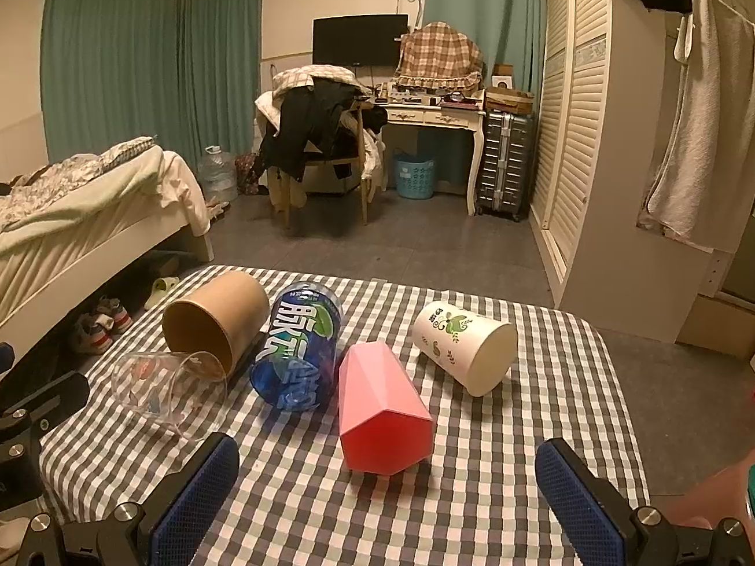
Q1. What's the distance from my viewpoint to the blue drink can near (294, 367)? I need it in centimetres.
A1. Depth: 26.3 cm.

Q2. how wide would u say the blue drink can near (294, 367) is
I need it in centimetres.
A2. Close to 5.9 cm.

